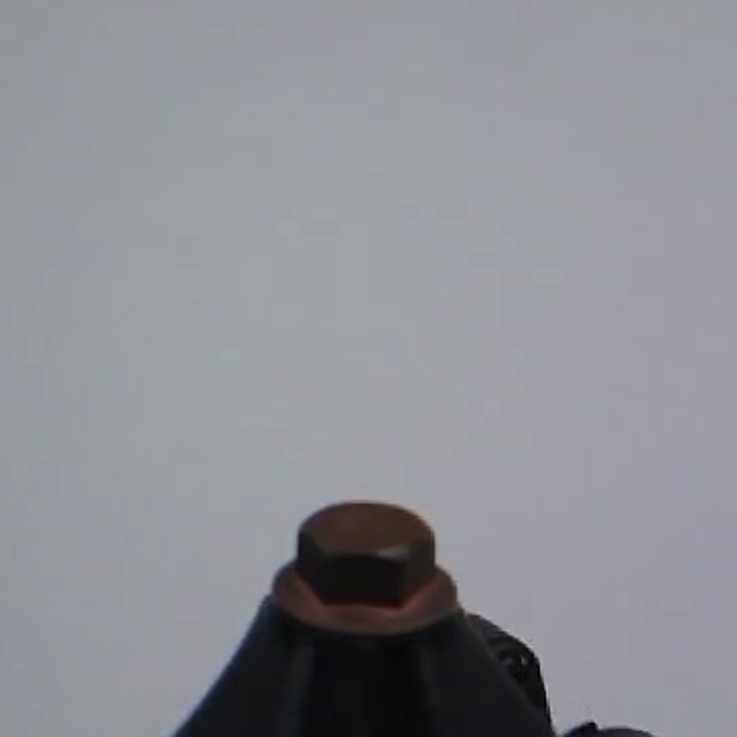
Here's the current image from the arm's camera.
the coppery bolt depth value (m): 0.11
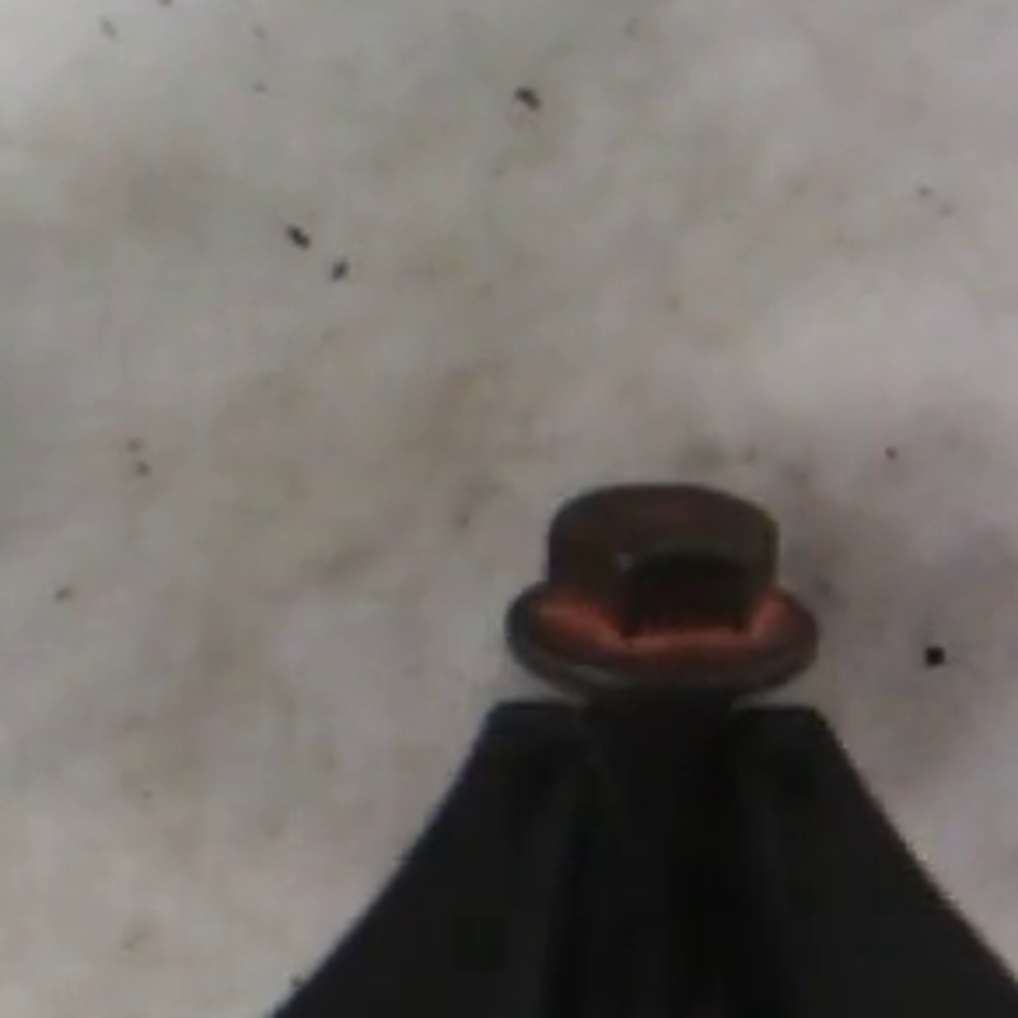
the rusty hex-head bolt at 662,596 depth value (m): 0.11
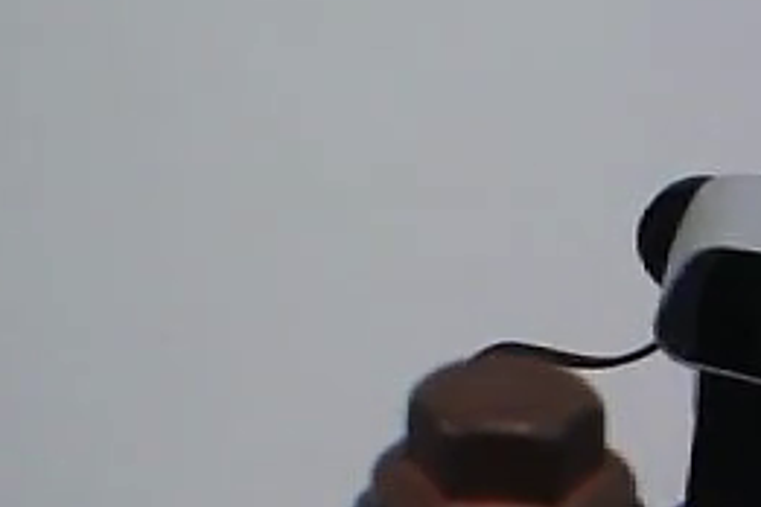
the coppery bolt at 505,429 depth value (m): 0.10
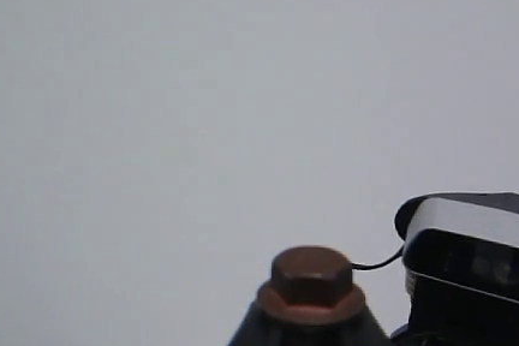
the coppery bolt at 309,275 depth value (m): 0.11
